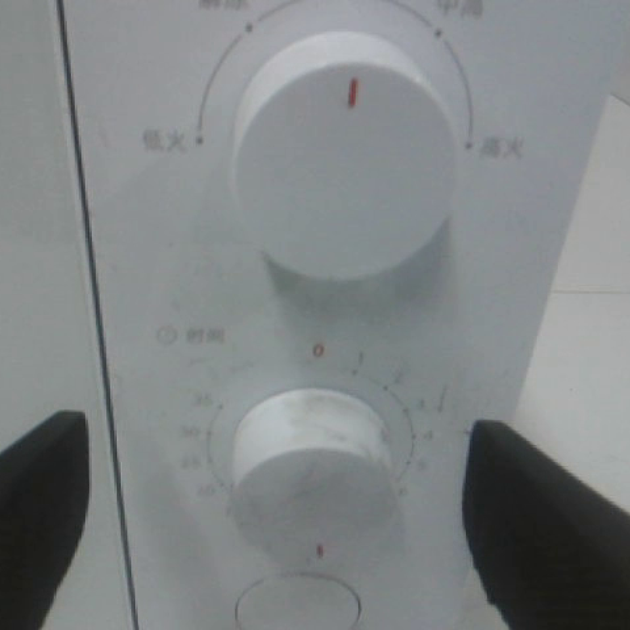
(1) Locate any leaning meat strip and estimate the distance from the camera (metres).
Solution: not in the image
